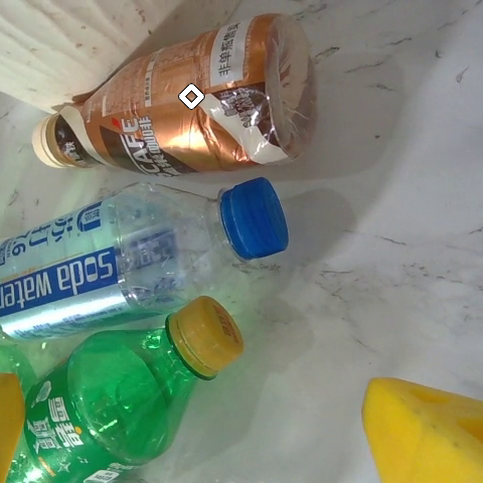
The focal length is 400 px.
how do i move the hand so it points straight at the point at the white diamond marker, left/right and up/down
Left: 0.1 centimetres / up: 6.0 centimetres

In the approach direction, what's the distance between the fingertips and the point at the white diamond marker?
9.4 centimetres

